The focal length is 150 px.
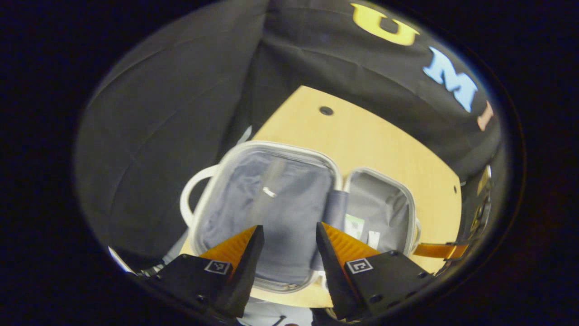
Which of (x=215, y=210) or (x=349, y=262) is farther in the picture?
(x=215, y=210)

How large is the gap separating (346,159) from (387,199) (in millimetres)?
186

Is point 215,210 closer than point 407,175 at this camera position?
Yes

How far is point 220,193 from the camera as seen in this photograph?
0.817 ft

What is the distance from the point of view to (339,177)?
0.28m

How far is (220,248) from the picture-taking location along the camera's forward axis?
0.08 meters

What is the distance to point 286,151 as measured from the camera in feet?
1.00

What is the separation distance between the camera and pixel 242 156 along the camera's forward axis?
0.29 meters

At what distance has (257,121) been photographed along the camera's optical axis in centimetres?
127.0

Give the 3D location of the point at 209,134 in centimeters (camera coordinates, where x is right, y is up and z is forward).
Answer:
(-55.6, 24.7, 87.9)

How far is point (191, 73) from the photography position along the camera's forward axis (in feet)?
1.38

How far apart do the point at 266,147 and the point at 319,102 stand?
41.4 centimetres

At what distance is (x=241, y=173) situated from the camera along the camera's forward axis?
283 millimetres

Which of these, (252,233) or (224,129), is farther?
(224,129)

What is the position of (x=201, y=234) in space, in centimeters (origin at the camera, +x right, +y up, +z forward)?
(-15.9, -14.1, 19.8)

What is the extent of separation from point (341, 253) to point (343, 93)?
857 mm

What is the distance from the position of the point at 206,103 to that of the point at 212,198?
2.428 ft

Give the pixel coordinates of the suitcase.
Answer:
[281, 146]
